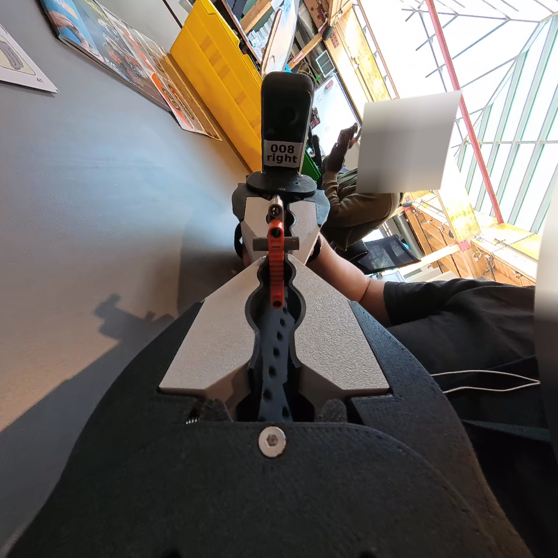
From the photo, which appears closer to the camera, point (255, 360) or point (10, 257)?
point (255, 360)

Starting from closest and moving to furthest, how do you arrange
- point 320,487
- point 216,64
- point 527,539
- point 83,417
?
point 320,487 < point 83,417 < point 527,539 < point 216,64

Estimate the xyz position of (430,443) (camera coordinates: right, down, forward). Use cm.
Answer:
(3.4, 3.7, 5.3)

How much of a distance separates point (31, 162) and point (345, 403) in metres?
0.201

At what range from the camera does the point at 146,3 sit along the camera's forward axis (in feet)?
1.465

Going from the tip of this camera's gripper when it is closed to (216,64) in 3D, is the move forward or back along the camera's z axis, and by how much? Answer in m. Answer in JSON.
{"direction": "forward", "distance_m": 0.261}

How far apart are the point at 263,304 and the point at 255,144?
0.373m

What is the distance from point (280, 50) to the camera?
1.126 m

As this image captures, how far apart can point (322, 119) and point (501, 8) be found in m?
4.460

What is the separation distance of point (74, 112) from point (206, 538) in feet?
0.853

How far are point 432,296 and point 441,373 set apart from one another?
163 millimetres

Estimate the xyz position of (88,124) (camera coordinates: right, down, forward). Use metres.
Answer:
(-0.149, -0.121, 0.183)

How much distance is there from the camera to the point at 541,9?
389.3 centimetres

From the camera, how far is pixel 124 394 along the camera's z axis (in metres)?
0.063

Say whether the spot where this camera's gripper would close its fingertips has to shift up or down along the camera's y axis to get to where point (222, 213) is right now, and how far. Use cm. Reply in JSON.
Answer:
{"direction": "up", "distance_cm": 6.9}

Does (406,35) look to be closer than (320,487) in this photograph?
No

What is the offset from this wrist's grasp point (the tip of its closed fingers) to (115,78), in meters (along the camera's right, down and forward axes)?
(-0.170, -0.196, 0.092)

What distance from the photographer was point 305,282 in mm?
107

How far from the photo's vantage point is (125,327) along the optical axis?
135mm

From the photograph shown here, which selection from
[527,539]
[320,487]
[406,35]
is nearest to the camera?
[320,487]

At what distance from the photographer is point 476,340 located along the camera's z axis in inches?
10.85

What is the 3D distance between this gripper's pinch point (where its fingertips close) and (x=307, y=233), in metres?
0.045

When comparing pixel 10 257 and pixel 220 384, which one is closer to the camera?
pixel 220 384

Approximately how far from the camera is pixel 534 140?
4.821 m

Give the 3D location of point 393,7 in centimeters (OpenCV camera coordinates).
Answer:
(222.8, -528.2, 454.9)

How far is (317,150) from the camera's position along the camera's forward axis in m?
0.999

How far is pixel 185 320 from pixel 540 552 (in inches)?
10.90
